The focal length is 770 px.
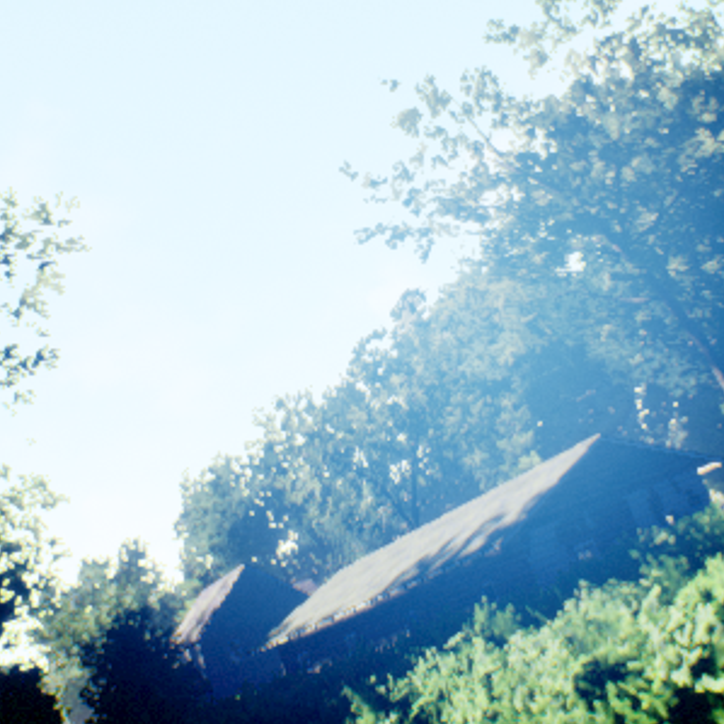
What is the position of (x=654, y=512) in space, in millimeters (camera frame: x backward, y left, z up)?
(-29600, -10900, -5316)

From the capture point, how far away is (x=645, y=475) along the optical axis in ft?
99.1

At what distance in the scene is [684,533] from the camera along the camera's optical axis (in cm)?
1875

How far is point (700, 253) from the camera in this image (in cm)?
3792

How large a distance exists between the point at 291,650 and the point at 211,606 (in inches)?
1139

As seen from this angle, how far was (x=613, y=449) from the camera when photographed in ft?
98.4

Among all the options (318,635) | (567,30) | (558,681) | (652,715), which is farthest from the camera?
(318,635)

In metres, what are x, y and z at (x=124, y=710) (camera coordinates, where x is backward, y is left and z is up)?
(-20.26, 5.71, -8.22)

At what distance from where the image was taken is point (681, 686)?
6.17 meters

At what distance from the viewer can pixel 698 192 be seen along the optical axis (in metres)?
60.6

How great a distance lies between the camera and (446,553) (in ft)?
95.0

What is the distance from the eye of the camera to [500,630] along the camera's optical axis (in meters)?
9.56

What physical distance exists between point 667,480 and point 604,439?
3.59 metres

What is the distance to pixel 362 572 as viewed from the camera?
39.0 metres

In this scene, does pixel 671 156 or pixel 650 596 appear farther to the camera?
pixel 671 156

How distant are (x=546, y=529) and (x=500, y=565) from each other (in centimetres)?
196

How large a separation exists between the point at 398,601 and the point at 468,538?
17.7ft

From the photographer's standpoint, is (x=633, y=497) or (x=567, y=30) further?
(x=567, y=30)

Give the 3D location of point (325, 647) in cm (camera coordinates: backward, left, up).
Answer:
(-3759, 158, -1265)

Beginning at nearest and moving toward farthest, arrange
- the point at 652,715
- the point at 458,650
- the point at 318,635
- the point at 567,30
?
1. the point at 652,715
2. the point at 458,650
3. the point at 567,30
4. the point at 318,635

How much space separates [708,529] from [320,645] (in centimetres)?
2301

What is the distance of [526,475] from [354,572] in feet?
42.1

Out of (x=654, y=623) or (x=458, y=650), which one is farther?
(x=458, y=650)
